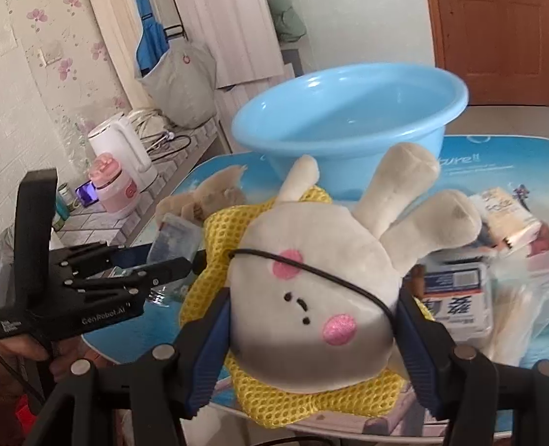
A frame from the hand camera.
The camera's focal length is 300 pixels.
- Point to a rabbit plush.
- x=323, y=300
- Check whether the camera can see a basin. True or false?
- True
